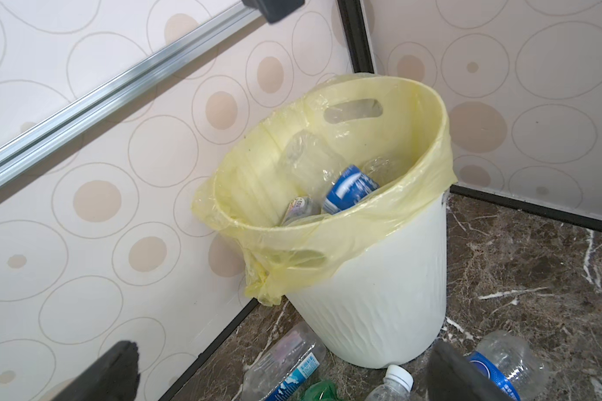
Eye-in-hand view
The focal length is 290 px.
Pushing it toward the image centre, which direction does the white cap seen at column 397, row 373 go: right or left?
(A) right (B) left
B
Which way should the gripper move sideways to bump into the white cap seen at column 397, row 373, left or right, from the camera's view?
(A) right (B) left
A
